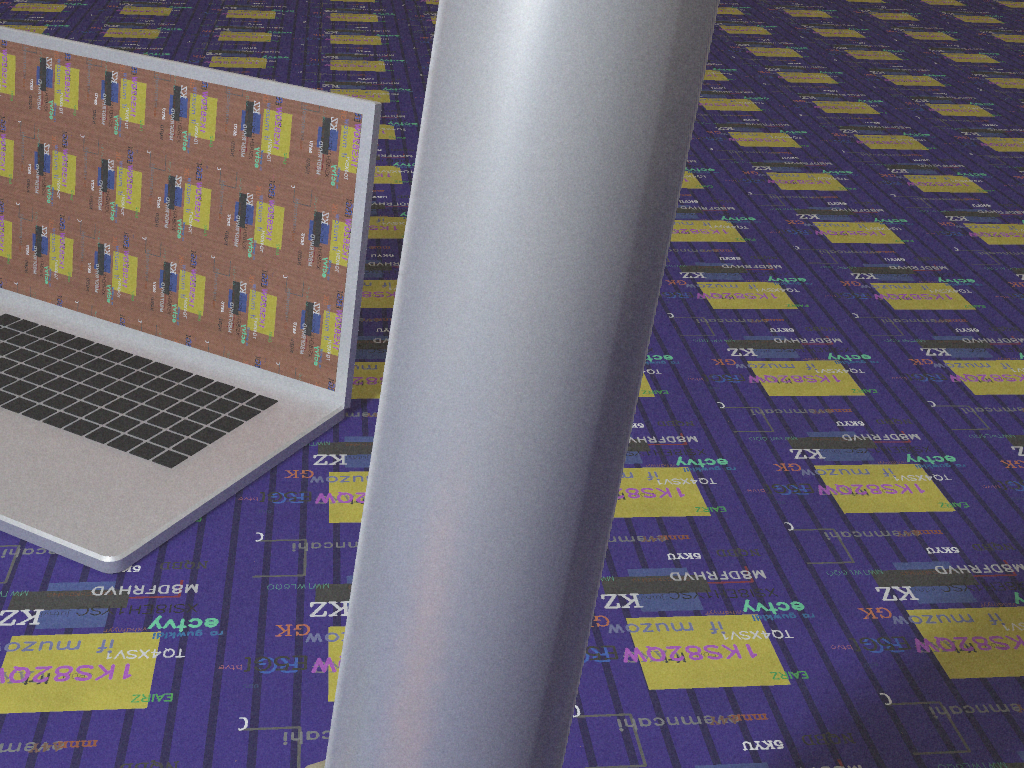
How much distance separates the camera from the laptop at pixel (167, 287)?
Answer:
0.979m
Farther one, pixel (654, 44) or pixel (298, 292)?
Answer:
Pixel (298, 292)
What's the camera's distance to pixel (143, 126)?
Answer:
0.957m
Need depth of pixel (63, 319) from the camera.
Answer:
1.032m
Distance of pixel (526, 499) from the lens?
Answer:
0.325m
